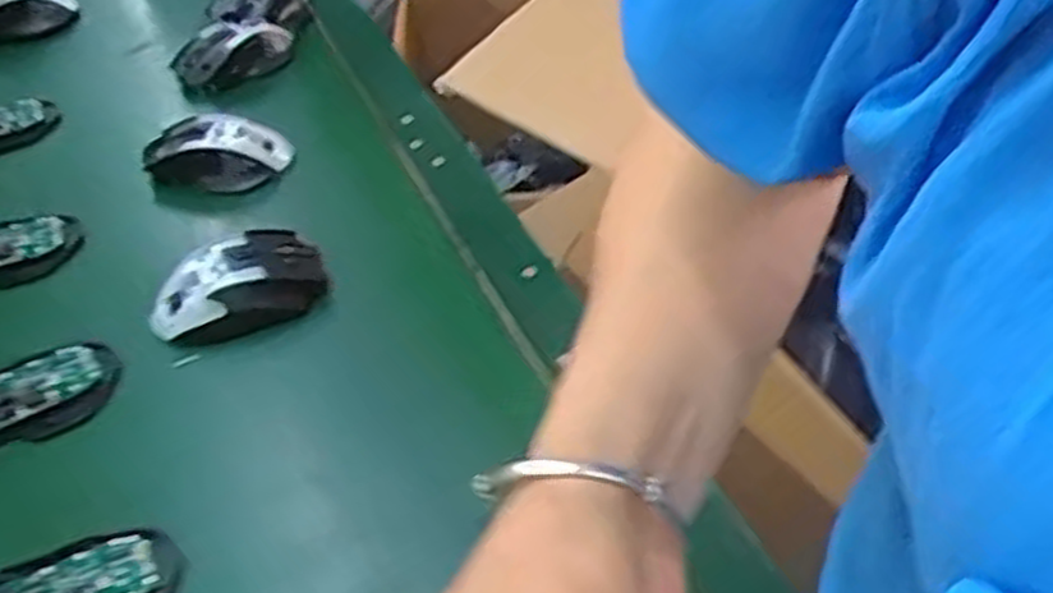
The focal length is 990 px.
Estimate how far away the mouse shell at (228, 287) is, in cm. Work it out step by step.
Endpoints: (149, 317), (323, 260)
Physical size ~ 12.5 cm
Size in pixels = sqrt((323 - 149)**2 + (317 - 260)**2) = 183 px
Depth = focal length * physical size / size in pixels = 990 * 12.5 / 183 = 67.6 cm
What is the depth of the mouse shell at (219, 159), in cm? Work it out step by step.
Endpoints: (146, 145), (294, 162)
Physical size ~ 12.0 cm
Size in pixels = sqrt((294 - 146)**2 + (162 - 145)**2) = 149 px
Depth = focal length * physical size / size in pixels = 990 * 12.0 / 149 = 79.7 cm
